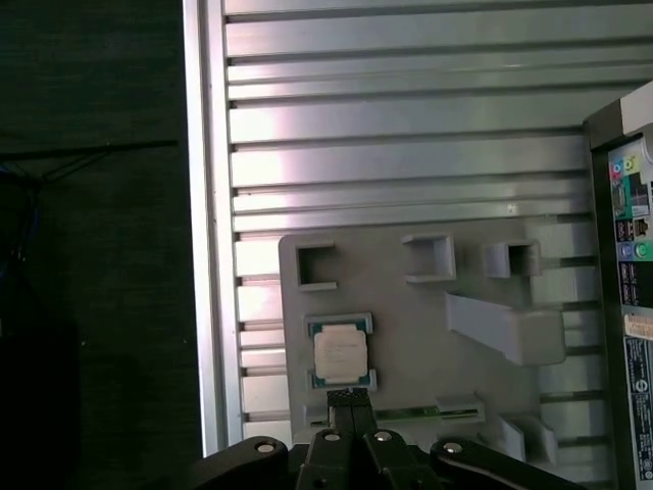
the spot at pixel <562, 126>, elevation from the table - 0.0 centimetres
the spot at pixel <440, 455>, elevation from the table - 25.3 centimetres
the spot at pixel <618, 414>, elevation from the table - 1.5 centimetres
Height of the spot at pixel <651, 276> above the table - 5.2 centimetres
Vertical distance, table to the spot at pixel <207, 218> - 0.0 centimetres
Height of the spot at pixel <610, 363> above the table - 1.7 centimetres
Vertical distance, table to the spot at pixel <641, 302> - 4.0 centimetres
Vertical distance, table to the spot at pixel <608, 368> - 1.7 centimetres
